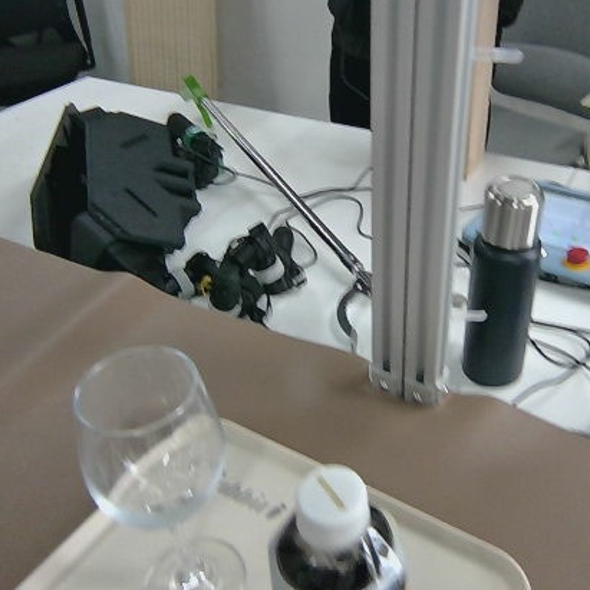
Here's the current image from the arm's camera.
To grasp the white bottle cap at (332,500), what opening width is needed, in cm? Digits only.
3.8
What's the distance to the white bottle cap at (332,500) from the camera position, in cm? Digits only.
34.9
